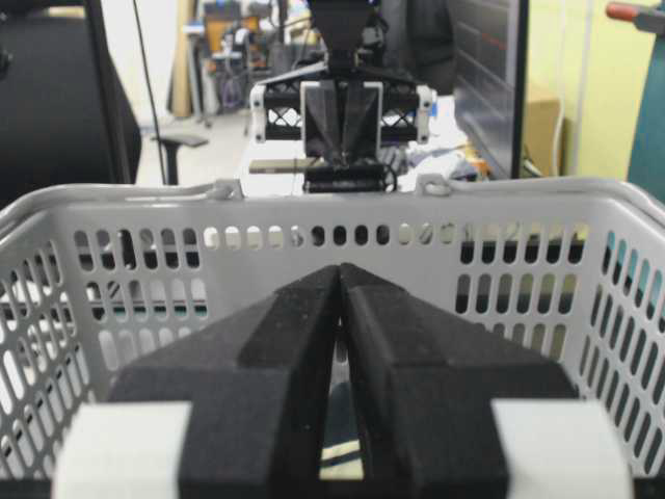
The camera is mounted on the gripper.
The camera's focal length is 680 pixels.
Measured from the camera, pixel x=627, y=67 sits behind pixel x=273, y=319 by 1.753 m.
